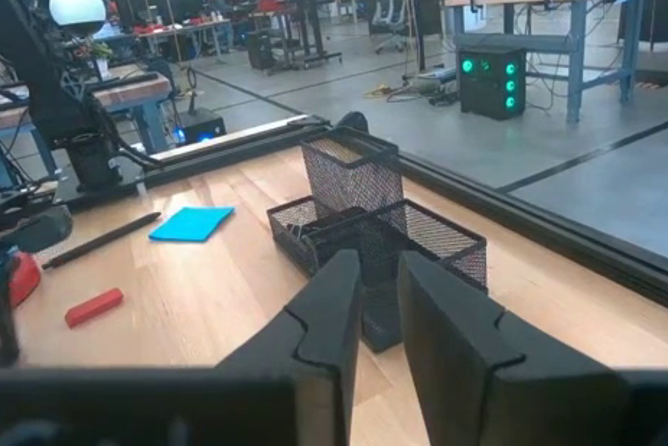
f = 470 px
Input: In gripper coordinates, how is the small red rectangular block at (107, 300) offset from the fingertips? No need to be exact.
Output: Move 9 inches to the left, 7 inches down and 11 inches forward.
